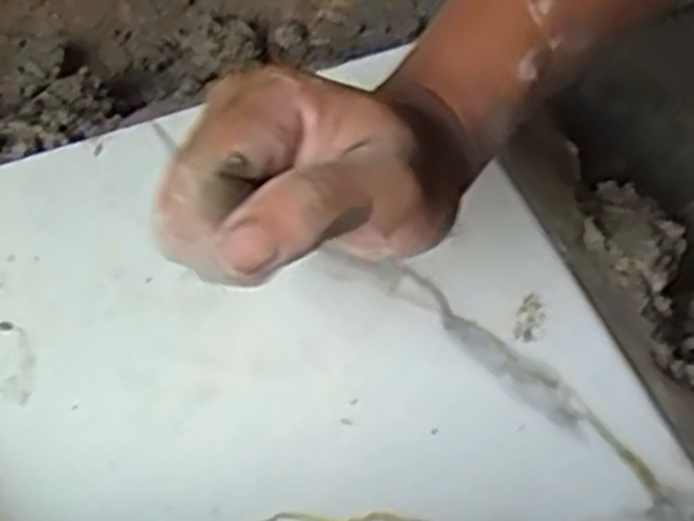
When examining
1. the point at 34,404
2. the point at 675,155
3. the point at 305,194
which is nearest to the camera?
the point at 305,194

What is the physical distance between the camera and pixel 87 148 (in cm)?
43.6

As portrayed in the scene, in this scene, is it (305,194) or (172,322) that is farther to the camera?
(172,322)

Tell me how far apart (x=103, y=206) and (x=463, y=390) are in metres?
0.180

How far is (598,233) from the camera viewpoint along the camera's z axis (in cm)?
44.4

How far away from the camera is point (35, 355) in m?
0.379

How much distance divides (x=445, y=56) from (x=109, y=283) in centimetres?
17.3

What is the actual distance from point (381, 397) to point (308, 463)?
0.135ft

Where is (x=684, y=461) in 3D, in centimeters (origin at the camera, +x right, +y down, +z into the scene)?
(13.2, 8.0, 39.0)

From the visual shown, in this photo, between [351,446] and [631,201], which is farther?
[631,201]

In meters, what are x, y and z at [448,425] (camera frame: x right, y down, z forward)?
(0.040, 0.067, 0.384)

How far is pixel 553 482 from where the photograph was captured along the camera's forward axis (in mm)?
376

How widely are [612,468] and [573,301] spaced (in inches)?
2.87

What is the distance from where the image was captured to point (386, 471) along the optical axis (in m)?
0.372

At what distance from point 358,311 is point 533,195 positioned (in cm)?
10.2

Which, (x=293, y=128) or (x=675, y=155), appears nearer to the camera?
(x=293, y=128)

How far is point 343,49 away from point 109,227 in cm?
22.5

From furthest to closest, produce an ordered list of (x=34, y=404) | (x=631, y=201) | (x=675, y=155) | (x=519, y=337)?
(x=675, y=155), (x=631, y=201), (x=519, y=337), (x=34, y=404)

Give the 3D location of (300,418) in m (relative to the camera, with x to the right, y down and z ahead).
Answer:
(-0.019, 0.064, 0.378)

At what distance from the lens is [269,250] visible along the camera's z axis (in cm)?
25.7

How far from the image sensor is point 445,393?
15.33 inches

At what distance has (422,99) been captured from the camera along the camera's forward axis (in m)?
0.318

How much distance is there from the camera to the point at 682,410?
0.404 metres
